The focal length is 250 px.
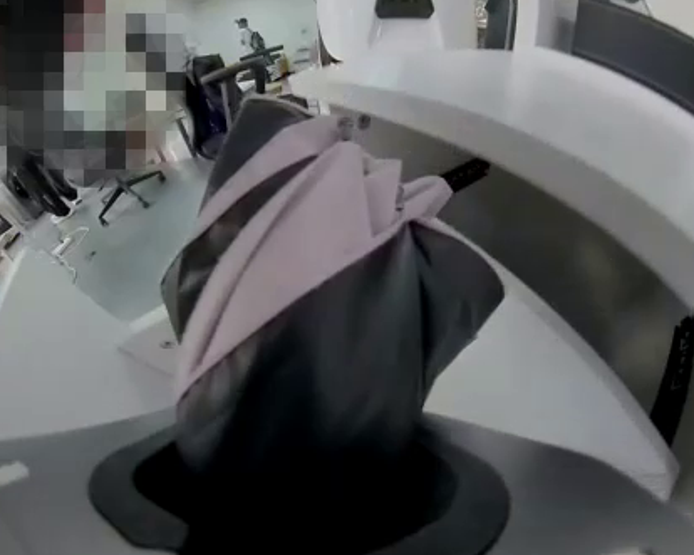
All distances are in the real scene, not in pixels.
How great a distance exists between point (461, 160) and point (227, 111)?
90.5 centimetres

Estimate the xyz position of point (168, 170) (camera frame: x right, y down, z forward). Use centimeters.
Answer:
(-145.1, -92.0, 168.5)

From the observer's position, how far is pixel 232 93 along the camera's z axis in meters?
0.75

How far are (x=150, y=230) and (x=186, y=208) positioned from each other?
26.4 centimetres

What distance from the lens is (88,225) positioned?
1304mm

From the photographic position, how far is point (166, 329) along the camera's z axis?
17.3 centimetres

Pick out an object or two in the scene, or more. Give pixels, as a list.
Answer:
- umbrella (315, 277)

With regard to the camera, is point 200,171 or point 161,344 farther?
point 200,171

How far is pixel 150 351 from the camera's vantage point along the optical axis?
0.556ft

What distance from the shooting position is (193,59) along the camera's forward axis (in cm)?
76.3

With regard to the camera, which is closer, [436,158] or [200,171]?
[436,158]

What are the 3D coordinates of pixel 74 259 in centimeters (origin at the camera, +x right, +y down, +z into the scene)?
(-179.6, -13.4, 109.9)

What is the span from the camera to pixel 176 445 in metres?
0.06

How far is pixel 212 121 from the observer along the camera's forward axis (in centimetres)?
91.9

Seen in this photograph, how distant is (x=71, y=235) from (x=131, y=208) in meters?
0.63

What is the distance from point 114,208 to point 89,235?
0.30 m

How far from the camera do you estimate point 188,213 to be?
1271 mm
